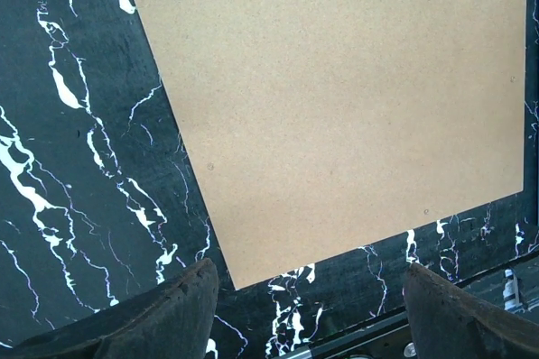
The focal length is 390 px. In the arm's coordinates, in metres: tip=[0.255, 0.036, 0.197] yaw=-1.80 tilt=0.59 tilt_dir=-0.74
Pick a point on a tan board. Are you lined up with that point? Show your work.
Tan board: at (347, 99)
Going straight down, the gripper lands at: (242, 164)
Error right in the image ≈ 0.088 m
Error up in the image ≈ 0.047 m
Image right, in the arm's axes = (cos(yaw), sin(yaw)) = (cos(-1.80), sin(-1.80)) = (-0.227, -0.974)
Image up, in the arm's axes = (-sin(yaw), cos(yaw)) = (0.974, -0.227)
Move = error right × image right + error up × image up = 0.088 × (-0.227, -0.974) + 0.047 × (0.974, -0.227) = (0.026, -0.096) m
Target = tip + move = (0.255, 0.036) + (0.026, -0.096) = (0.281, -0.060) m
Distance to move = √(0.026² + (-0.096)²) = 0.099 m
Lined up (within 0.02 m)? 0.099 ≥ 0.02, so no
